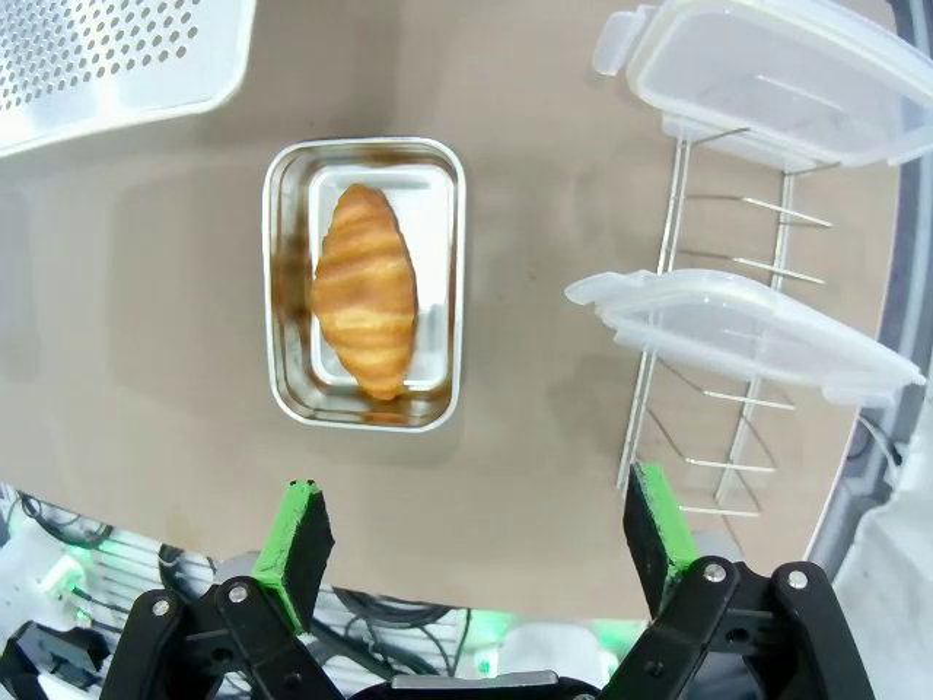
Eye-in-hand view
(1) To group a napkin with the lid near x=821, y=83, which side of the photo, left or right, should it be placed on?
Solution: right
(2) By the rule that equal-sized things look smaller with distance, which of two equal-sized objects at these positions would seem largest, the lid or the ridged glossy croissant?
Solution: the lid
(3) If this photo were flipped upside down, would the lid appear above the ridged glossy croissant?
Solution: no
(4) Would the right arm have the shorter reach to the lid, if arms stood at the photo's left and right edges?
Solution: yes
(5) Would a student be correct in claiming the camera is closer to the lid than to the ridged glossy croissant?
Solution: yes
